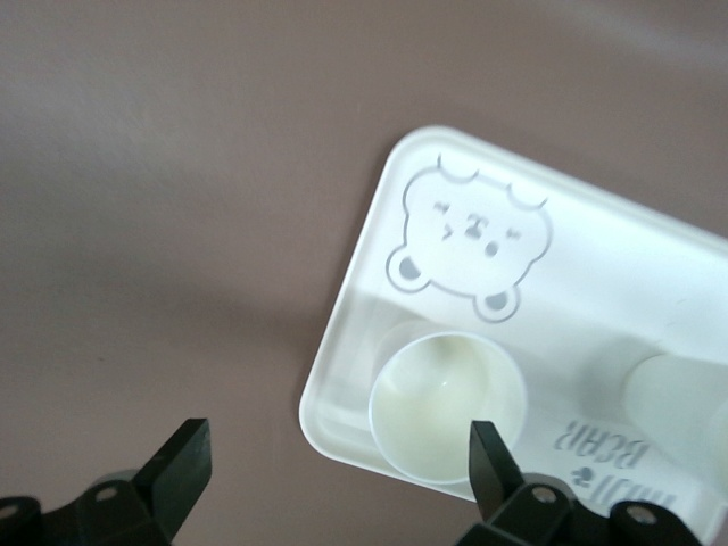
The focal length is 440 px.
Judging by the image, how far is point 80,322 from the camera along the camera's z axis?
10.92 inches

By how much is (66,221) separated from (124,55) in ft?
0.354

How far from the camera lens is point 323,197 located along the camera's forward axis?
0.282m

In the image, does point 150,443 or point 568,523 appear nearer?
point 568,523

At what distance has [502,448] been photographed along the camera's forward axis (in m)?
0.129

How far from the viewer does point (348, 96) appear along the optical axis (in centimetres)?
27.8

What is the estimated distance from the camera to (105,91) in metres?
0.267

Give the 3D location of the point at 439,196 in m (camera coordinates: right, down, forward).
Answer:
(0.046, -0.053, 0.284)

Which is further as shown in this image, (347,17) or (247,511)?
(247,511)

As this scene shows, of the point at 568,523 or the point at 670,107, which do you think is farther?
the point at 670,107

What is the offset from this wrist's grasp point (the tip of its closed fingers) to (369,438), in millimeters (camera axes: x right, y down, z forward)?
(11, 45, 129)

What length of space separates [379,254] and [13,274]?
0.229 meters

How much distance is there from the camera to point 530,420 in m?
0.303

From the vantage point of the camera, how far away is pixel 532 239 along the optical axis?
29.2cm

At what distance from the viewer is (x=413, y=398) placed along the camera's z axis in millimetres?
293

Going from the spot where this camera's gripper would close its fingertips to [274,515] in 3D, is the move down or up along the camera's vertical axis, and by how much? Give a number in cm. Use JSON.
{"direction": "down", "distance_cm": 10.0}

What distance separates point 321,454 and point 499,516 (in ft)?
0.725

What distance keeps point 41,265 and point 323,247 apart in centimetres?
17.6

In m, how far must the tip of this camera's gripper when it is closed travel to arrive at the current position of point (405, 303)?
0.137

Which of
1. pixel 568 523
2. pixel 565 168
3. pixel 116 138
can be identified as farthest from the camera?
pixel 565 168

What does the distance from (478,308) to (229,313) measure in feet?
0.535

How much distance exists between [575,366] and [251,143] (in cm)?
26.1

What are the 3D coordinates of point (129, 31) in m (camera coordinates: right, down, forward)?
(-0.145, -0.150, 0.265)

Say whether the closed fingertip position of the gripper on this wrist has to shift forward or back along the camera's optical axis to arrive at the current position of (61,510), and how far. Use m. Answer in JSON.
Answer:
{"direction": "back", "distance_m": 0.058}

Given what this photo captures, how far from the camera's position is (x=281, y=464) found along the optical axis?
29.5 centimetres

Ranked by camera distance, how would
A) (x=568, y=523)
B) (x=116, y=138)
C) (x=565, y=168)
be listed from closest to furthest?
(x=568, y=523)
(x=116, y=138)
(x=565, y=168)

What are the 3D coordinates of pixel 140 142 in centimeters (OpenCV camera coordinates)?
(-14.1, -8.4, 27.1)
